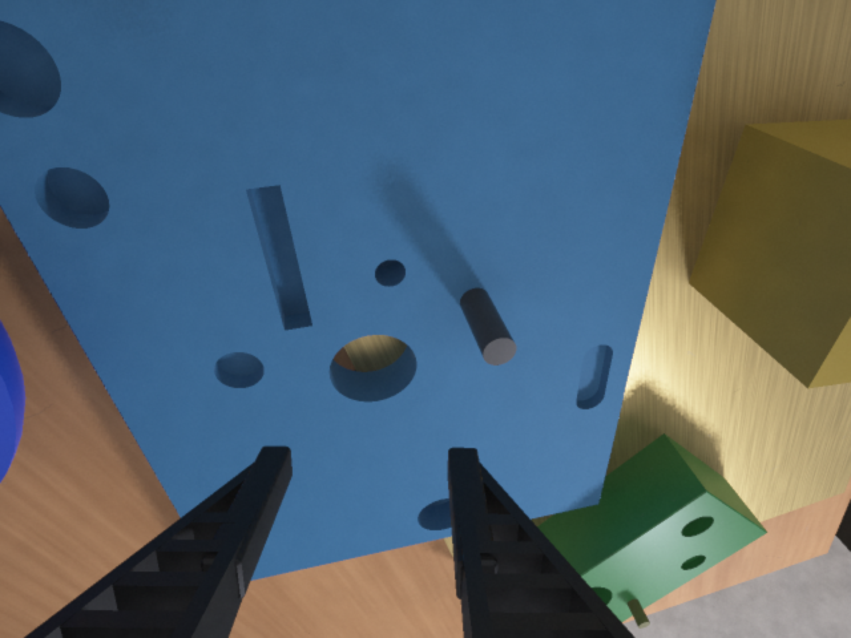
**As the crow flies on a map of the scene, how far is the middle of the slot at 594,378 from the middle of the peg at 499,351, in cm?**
5.5

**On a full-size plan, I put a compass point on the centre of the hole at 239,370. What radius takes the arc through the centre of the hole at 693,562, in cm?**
21.0

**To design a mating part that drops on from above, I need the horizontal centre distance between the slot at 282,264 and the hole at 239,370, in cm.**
3.5

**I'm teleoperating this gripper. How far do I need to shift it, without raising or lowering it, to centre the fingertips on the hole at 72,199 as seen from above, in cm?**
6.8

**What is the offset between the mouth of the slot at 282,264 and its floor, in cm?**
0.7

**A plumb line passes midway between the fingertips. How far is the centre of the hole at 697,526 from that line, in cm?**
16.7

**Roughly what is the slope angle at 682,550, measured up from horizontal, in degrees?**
2

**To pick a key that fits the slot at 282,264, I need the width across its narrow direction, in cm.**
0.7

